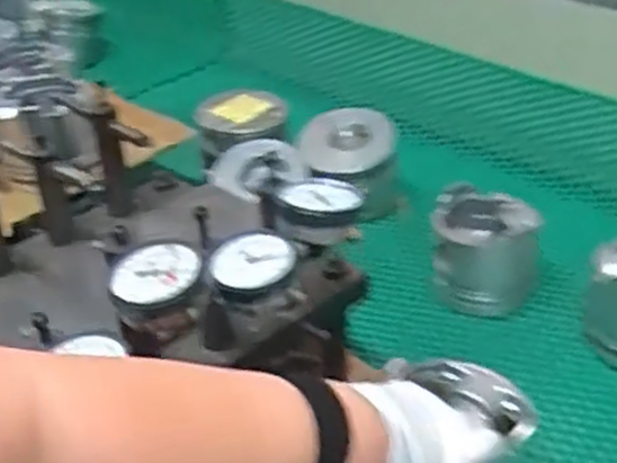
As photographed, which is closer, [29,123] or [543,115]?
[29,123]

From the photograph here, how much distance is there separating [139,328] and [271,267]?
9.4 cm

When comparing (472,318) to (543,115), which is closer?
(472,318)

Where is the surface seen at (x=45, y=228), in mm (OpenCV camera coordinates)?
(-236, -3, 745)

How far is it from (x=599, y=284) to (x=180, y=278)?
1.320 ft

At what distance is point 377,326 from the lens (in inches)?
31.31

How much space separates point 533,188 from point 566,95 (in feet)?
0.36

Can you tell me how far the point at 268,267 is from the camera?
51.3 cm

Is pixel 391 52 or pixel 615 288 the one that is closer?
pixel 615 288

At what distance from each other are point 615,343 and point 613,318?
0.87 inches

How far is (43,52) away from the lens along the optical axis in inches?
34.57

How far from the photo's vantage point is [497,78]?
3.326ft

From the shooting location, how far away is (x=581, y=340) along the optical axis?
0.75m

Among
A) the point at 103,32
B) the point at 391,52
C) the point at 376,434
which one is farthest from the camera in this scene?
the point at 103,32

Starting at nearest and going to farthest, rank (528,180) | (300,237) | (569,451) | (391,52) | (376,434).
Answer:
(376,434), (300,237), (569,451), (528,180), (391,52)

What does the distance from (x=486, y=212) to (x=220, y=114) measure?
13.05 inches

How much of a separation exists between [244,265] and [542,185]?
0.57 metres

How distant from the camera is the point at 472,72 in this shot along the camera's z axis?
1.04m

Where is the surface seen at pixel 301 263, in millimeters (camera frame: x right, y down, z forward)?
(-6, 25, 656)

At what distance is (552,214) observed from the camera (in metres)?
0.98

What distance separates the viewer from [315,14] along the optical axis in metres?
1.18

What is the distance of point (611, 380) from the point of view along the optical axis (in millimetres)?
736

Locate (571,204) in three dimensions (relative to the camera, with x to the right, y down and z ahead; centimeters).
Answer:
(29.3, -3.0, 97.3)
